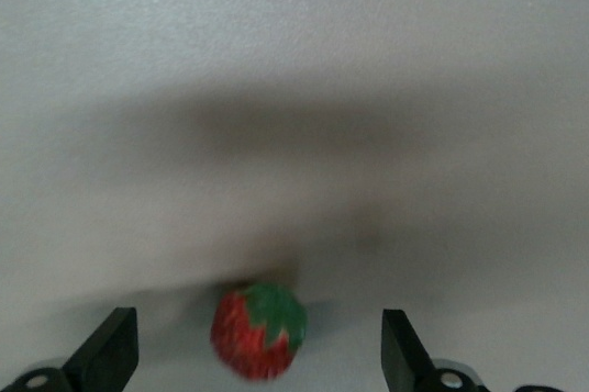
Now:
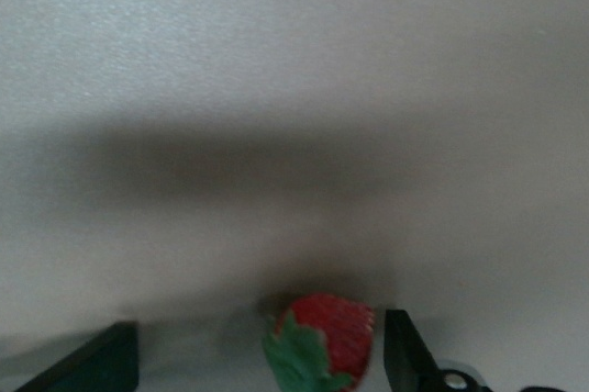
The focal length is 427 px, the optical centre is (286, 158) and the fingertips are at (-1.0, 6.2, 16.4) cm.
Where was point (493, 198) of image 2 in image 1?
[492, 166]
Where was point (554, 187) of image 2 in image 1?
[554, 156]
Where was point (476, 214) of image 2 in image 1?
[473, 182]
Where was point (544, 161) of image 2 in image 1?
[545, 131]
